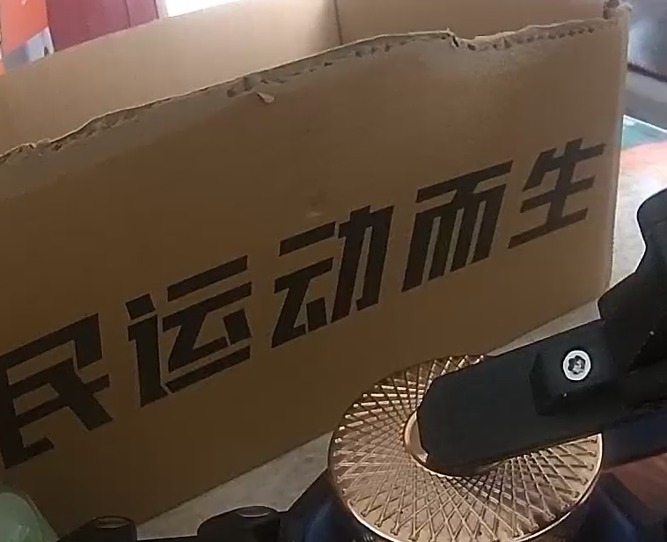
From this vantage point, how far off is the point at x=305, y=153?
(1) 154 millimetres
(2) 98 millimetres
(1)
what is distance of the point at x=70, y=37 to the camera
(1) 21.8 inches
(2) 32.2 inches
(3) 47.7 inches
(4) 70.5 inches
(4)
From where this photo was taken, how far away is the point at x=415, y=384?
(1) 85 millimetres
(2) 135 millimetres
(2)
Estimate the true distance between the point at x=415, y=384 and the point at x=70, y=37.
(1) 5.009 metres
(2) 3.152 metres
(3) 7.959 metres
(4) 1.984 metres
(4)
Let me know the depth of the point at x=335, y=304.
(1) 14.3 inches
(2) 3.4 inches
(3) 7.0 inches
(3)
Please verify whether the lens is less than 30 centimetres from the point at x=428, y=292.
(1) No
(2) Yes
(2)
